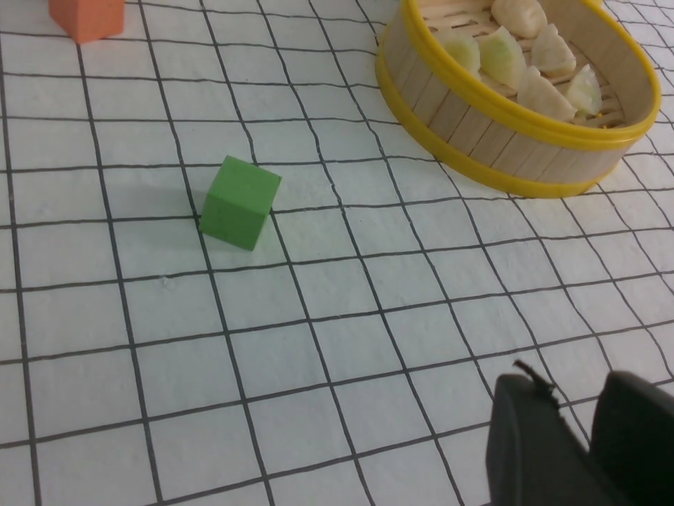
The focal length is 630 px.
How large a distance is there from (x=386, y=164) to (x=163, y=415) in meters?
0.257

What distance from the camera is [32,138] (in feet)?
1.241

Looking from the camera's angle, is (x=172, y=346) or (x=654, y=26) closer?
(x=172, y=346)

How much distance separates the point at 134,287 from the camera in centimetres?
34.1

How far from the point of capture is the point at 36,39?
42.9 cm

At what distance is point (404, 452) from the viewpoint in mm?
336

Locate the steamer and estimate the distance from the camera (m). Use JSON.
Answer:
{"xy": [500, 140], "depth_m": 0.445}

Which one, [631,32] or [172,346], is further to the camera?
[631,32]

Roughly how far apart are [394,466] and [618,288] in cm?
25.3

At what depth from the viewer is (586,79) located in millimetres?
510

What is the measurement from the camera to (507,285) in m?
0.443

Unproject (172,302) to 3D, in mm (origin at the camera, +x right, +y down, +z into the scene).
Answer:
(-90, 27, 343)

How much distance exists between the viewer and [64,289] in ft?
1.070

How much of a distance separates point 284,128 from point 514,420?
1.271 ft

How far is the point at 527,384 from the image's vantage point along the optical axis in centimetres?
10.6

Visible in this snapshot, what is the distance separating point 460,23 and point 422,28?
5.97 inches

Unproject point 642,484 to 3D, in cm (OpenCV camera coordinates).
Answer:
(4.8, 3.7, 10.2)

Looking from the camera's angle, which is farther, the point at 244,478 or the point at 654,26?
the point at 654,26
